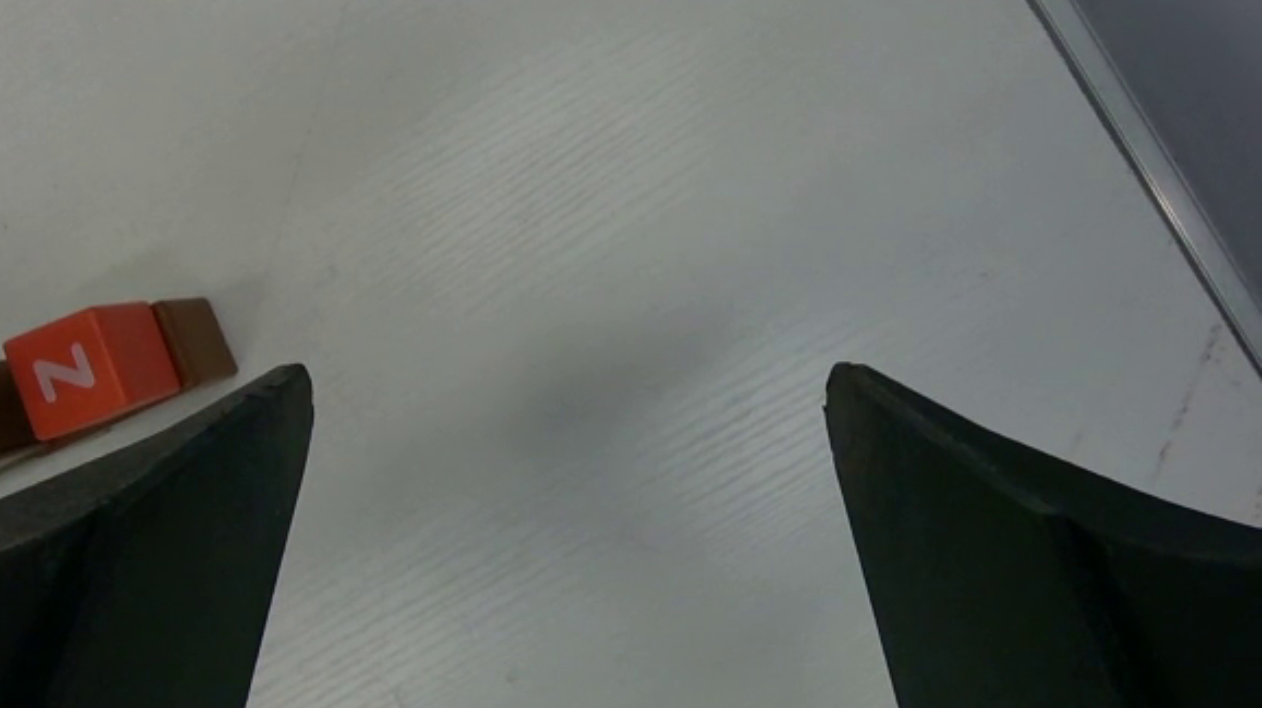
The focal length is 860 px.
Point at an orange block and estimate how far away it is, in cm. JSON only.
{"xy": [92, 367], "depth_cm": 23.3}
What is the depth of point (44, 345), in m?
0.232
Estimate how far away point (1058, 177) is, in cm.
26.7
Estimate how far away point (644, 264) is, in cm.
27.5
